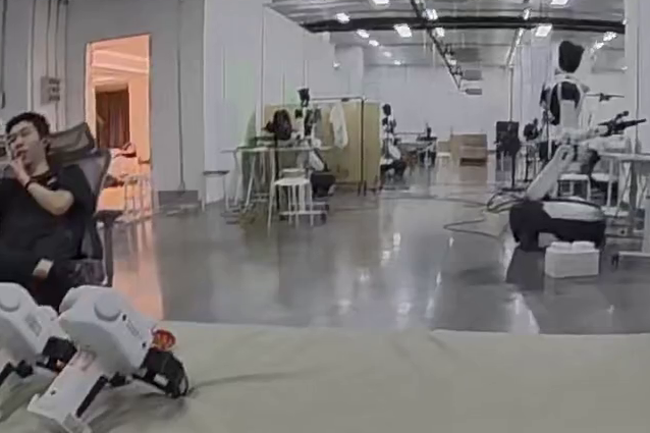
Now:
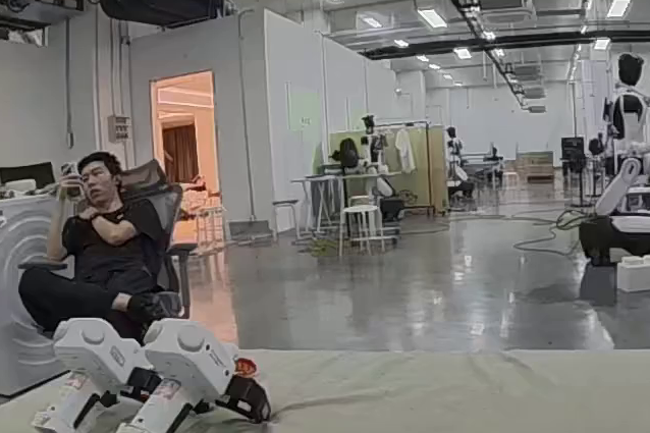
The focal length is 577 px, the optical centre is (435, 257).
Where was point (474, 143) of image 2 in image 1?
[408, 121]
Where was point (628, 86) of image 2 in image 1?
[566, 73]
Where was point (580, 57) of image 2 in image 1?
[520, 42]
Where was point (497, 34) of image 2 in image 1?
[439, 13]
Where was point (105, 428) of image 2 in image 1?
[19, 400]
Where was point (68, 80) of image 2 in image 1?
[3, 38]
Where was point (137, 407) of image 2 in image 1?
[51, 378]
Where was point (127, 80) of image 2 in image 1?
[63, 41]
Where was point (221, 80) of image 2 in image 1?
[158, 45]
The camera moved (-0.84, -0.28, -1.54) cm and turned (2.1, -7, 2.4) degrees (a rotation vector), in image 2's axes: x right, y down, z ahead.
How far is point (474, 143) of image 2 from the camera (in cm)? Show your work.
Match in image 1: (408, 121)
Lens distortion: small
With the camera's turn undone = (408, 121) rotated by (-2.1, 7, -2.4) degrees = (473, 143)
Shift in x = 473 - 474 = -1 px, too small to triangulate
Depth by eye: about 733.6 cm
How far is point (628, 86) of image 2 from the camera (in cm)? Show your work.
Match in image 1: (566, 73)
Lens distortion: too large to triangulate
Depth by eye: about 395.3 cm
